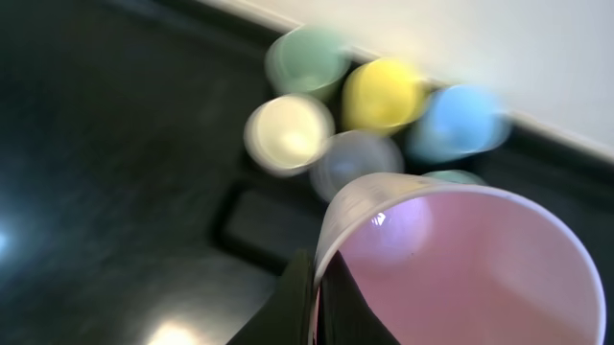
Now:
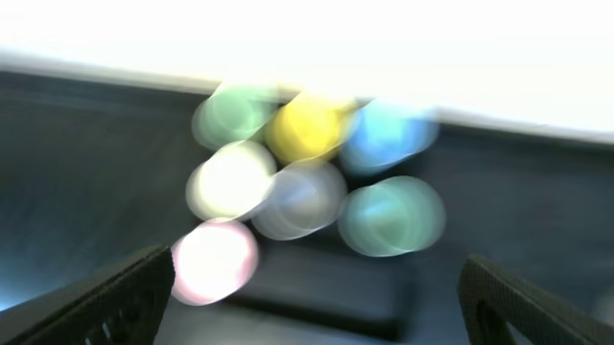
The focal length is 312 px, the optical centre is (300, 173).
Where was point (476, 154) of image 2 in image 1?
[535, 171]
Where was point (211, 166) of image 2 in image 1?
[271, 110]
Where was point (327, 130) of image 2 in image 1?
[401, 103]
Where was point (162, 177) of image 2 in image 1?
[205, 115]
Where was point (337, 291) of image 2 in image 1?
hidden
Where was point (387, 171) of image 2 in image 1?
[449, 162]
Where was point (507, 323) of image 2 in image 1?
on the gripper
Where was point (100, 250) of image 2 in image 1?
[125, 173]
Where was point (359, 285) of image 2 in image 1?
hidden
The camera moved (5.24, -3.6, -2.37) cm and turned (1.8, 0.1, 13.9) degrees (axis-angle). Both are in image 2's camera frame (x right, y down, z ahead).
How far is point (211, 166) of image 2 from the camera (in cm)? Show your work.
Same point in image 1: (271, 110)
Lens distortion: small
With the camera's turn undone = (271, 110) rotated by (-1.8, -0.1, -13.9) degrees = (258, 129)
Disparity in x = 258 - 211 = 47 px
Pixels from centre = 258 - 300 = -42 px
Depth = (focal length × move right - pixels from centre × move ahead) / disparity = (312 × 5.24 - (-42) × (-2.37)) / 47 = (1634.88 - 99.54) / 47 = 1535.34 / 47 = 32.7 cm
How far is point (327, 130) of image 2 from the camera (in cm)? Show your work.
Same point in image 1: (401, 103)
Lens distortion: small
With the camera's turn undone = (401, 103) rotated by (-1.8, -0.1, -13.9) degrees = (381, 91)
Disparity in x = 381 - 327 = 54 px
Pixels from centre = 381 - 300 = 81 px
Depth = (focal length × move right - pixels from centre × move ahead) / disparity = (312 × 5.24 - 81 × (-2.37)) / 54 = (1634.88 - (-191.97)) / 54 = 1826.85 / 54 = 33.8 cm
